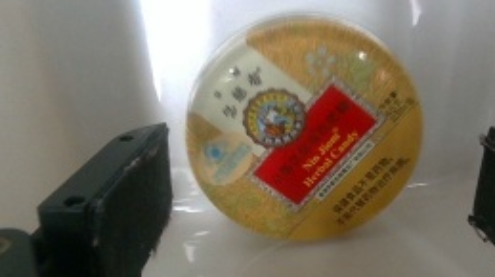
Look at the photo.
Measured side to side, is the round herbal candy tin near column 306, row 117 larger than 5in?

No

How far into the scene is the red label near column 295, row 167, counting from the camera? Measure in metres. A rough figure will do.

Looks like 0.12m.

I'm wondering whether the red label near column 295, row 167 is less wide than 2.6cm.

Yes

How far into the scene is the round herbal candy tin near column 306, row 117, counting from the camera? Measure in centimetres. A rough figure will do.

About 12cm from the camera.

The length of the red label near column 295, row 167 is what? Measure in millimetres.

Approximately 36mm.

